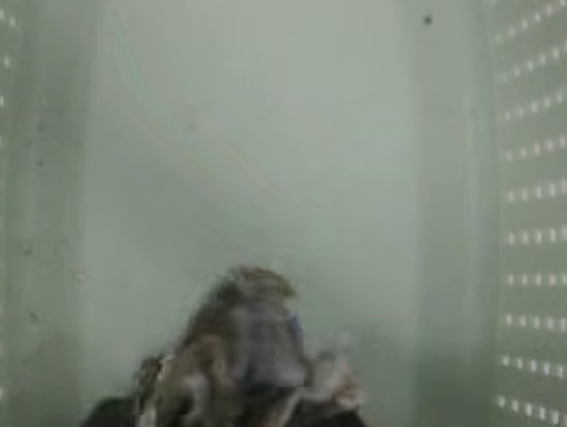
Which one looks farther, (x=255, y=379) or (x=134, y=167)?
(x=134, y=167)

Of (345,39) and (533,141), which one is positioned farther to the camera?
(345,39)

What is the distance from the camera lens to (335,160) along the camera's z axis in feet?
0.769

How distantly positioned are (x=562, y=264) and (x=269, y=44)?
0.314ft

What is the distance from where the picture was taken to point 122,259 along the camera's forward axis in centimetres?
22.5

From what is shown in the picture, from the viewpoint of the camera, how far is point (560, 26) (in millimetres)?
206

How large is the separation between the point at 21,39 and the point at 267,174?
0.075 metres

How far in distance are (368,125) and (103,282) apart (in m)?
0.084

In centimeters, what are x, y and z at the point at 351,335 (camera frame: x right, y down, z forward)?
(1.8, 3.3, 23.0)

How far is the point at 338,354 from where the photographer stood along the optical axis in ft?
0.750

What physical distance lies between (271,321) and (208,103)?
0.127 m

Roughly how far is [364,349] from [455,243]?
3.7 centimetres

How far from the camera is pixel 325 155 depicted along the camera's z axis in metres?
0.234

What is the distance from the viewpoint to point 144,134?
9.03 inches

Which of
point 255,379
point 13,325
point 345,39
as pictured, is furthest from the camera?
point 345,39

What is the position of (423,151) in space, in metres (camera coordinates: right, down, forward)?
(0.038, -0.017, 0.237)

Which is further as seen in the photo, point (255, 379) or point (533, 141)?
point (533, 141)

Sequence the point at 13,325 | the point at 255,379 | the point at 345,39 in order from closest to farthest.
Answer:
the point at 255,379, the point at 13,325, the point at 345,39

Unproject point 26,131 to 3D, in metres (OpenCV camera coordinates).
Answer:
(-0.068, -0.022, 0.223)

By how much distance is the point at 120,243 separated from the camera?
0.740 feet

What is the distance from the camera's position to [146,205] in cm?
22.7

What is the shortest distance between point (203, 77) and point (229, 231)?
4.3cm

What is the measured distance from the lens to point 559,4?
206mm
